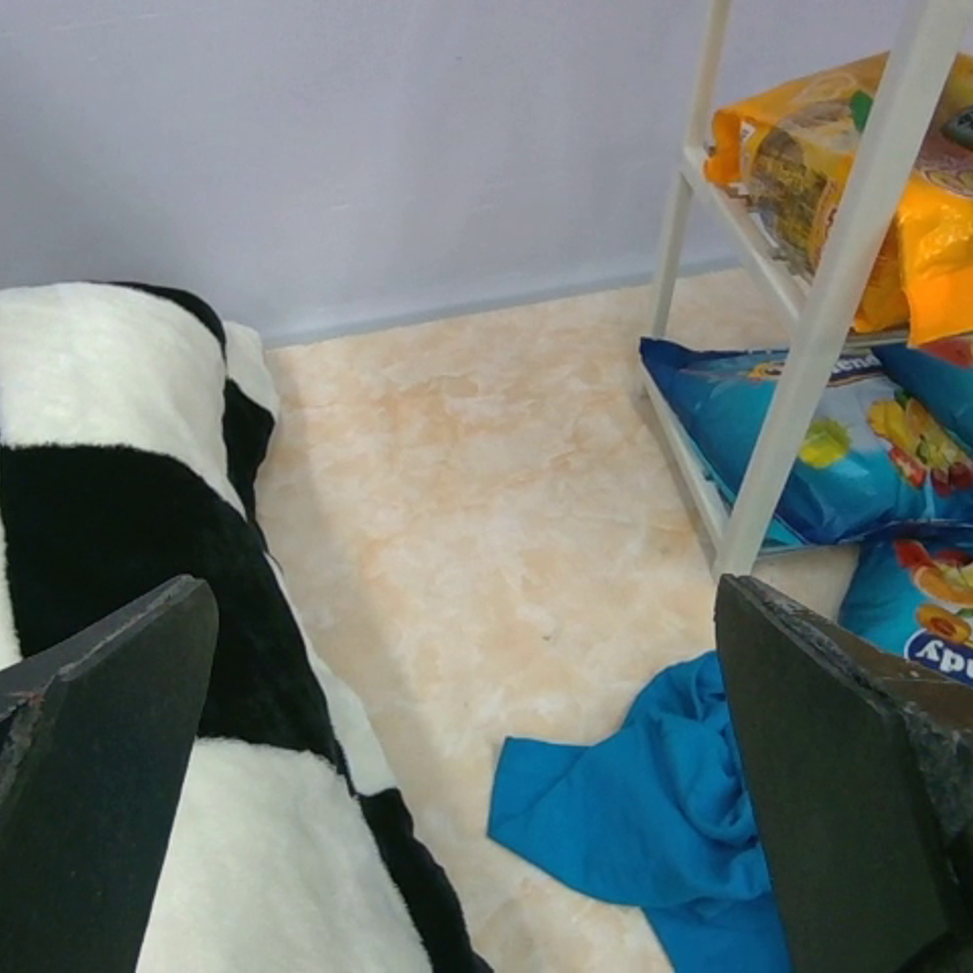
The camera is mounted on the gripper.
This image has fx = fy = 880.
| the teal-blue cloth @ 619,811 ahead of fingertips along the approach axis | 7.0 centimetres |
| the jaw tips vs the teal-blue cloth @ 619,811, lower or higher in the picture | higher |
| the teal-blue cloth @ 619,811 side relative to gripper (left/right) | right |
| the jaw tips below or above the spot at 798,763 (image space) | above |
